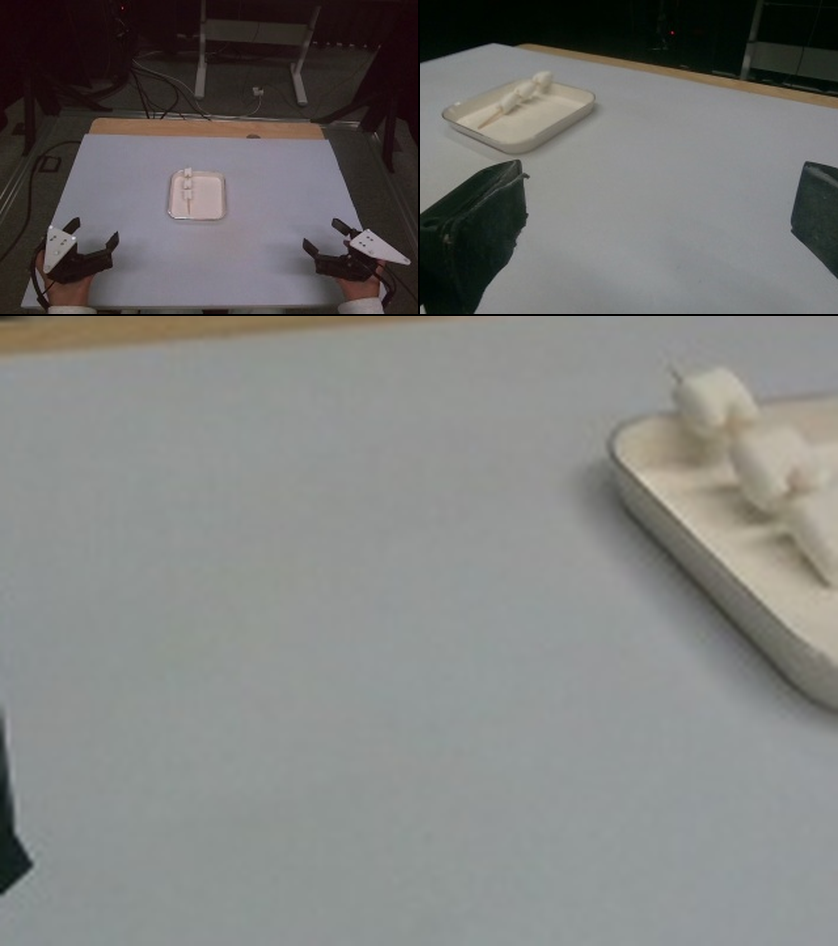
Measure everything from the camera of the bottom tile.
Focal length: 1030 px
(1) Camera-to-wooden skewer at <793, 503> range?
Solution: 324 mm
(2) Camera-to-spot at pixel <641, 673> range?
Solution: 278 mm
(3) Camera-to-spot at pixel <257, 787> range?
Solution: 239 mm
